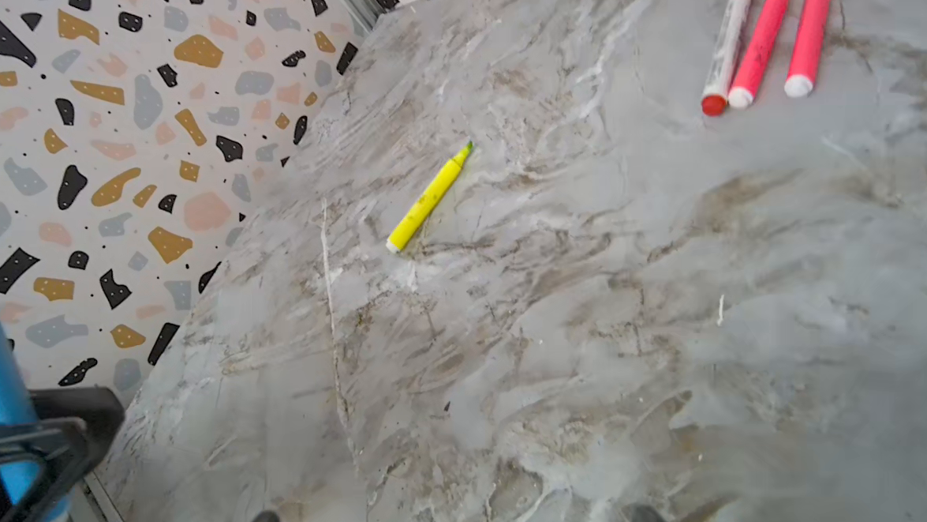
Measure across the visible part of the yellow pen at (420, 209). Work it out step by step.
True size ~ 12.3 cm
Opposite edges: (389, 250), (472, 143)
Apparent size = sqrt((472 - 389)**2 + (250 - 143)**2) = 135 px
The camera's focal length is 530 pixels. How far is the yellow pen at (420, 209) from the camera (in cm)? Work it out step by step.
Depth = focal length * true size / apparent size = 530 * 12.3 / 135 = 48.3 cm
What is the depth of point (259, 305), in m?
0.588
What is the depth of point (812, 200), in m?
0.299
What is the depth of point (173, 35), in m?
0.718
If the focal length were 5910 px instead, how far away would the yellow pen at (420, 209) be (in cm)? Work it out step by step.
Depth = focal length * true size / apparent size = 5910 * 12.3 / 135 = 538.5 cm
